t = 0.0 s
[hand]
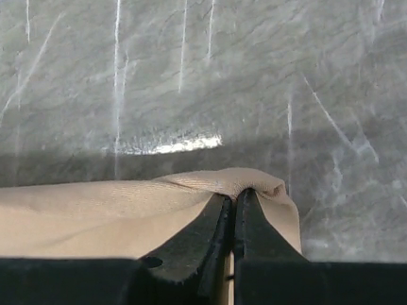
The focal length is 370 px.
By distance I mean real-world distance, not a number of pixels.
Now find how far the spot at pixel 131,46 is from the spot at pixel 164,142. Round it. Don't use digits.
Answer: six centimetres
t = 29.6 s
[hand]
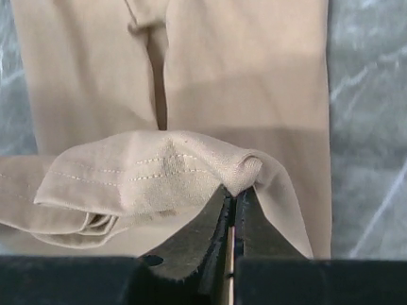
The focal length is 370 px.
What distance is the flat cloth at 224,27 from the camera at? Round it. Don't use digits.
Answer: twenty-two centimetres
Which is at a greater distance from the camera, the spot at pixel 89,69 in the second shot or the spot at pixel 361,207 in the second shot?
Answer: the spot at pixel 89,69 in the second shot
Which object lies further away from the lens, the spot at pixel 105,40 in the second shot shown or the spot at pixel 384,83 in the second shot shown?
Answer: the spot at pixel 105,40 in the second shot shown
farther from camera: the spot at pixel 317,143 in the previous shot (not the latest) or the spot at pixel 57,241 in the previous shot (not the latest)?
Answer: the spot at pixel 57,241 in the previous shot (not the latest)
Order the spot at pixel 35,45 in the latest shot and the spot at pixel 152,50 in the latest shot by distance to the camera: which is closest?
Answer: the spot at pixel 152,50 in the latest shot
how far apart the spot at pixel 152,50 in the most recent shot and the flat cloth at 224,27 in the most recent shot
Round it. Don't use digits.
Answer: five centimetres
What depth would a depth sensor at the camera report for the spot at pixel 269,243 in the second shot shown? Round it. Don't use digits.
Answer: nine centimetres
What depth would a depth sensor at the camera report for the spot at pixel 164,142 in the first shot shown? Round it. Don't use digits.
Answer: twenty-four centimetres
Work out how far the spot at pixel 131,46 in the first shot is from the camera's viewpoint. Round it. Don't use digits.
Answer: twenty-four centimetres
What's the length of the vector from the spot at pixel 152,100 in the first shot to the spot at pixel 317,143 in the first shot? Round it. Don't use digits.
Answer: eleven centimetres
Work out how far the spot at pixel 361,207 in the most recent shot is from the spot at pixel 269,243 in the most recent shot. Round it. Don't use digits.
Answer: sixteen centimetres
